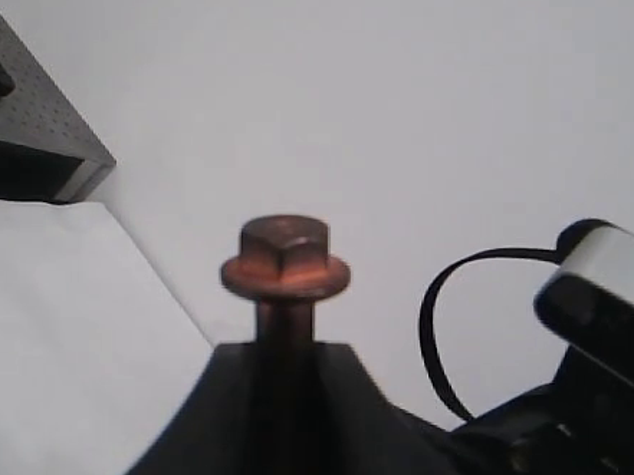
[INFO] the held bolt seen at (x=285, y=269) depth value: 4.0 inches
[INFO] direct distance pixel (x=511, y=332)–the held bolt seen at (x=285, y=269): 27.0 inches
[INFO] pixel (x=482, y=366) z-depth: 29.9 inches
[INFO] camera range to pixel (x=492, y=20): 29.9 inches
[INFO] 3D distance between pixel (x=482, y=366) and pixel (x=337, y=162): 10.7 inches
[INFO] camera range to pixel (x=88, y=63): 36.7 inches
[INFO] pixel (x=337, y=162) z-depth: 32.1 inches
